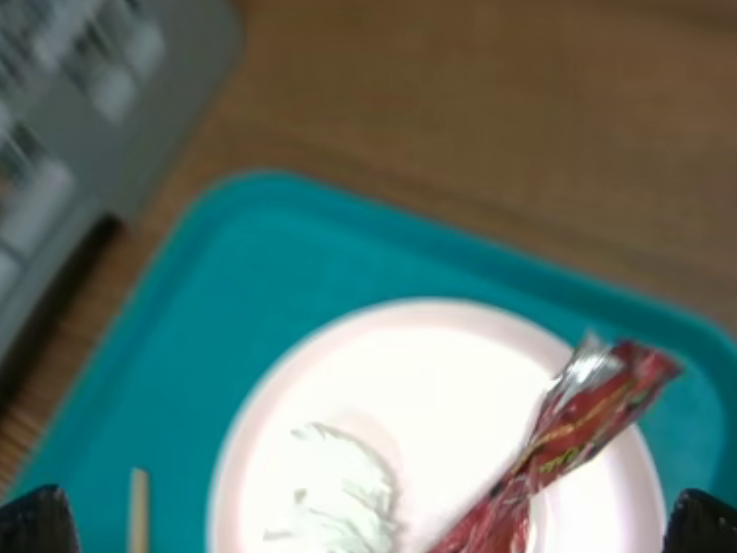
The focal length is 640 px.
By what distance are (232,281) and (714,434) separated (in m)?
0.240

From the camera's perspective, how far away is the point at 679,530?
0.090 m

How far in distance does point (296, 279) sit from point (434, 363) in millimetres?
86

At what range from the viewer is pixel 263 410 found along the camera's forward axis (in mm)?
291

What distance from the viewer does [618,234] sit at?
32.0 centimetres

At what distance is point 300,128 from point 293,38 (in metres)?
0.073

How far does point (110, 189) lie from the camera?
0.349 metres

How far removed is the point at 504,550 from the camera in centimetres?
24.4

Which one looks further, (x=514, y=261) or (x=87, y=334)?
(x=87, y=334)

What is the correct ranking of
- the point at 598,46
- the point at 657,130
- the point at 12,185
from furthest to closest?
1. the point at 598,46
2. the point at 657,130
3. the point at 12,185

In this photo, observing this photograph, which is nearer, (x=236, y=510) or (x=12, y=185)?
(x=236, y=510)

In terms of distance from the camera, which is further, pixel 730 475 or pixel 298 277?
pixel 298 277

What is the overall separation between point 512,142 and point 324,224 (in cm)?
11.3

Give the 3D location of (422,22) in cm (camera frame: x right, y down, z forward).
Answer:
(3.3, -15.8, 39.8)

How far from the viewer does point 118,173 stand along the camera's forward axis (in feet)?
1.150

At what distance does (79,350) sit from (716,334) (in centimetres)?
31.4

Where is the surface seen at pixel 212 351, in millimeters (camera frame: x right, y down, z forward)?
(-79, 38, 323)

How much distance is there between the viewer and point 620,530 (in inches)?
9.84

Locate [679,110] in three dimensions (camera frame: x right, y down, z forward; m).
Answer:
(0.168, -0.089, 0.344)

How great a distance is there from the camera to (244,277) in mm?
338

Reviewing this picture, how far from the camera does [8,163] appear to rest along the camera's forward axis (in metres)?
0.296

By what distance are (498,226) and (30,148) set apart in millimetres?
234

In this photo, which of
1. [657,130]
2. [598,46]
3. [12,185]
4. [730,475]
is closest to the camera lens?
[730,475]
